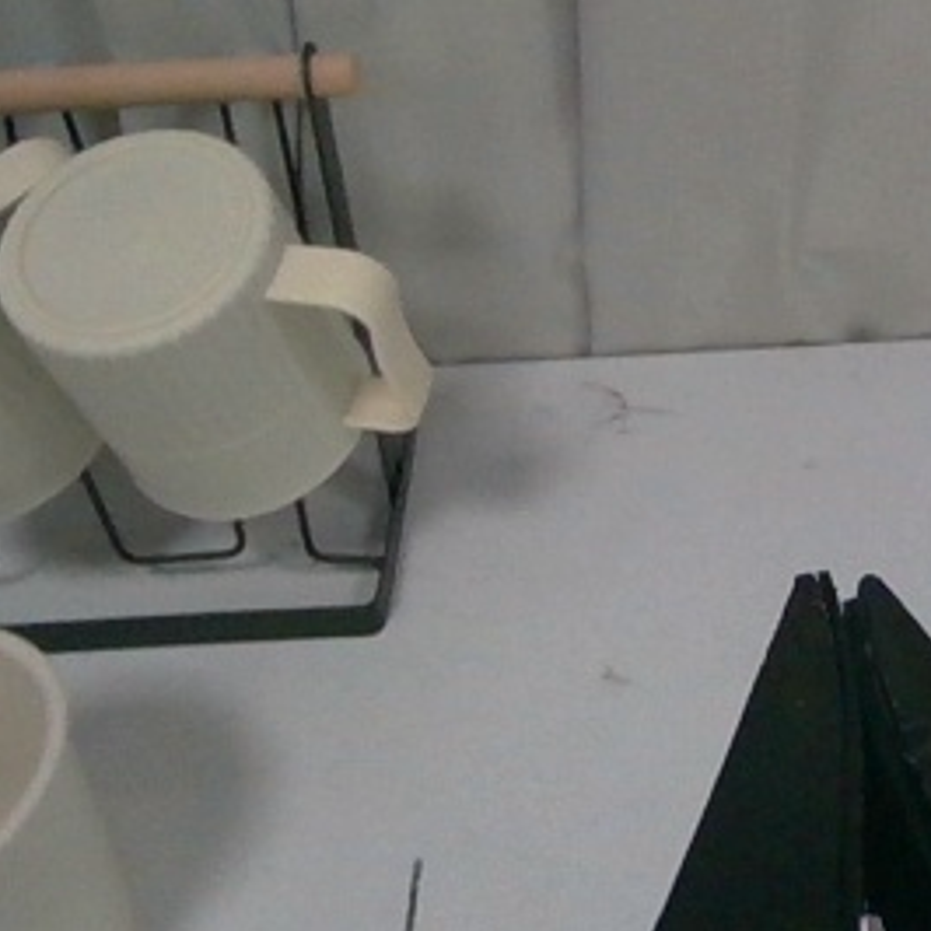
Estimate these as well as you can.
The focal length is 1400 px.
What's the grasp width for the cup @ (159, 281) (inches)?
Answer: 2.9 inches
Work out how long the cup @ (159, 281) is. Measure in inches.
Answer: 4.6 inches
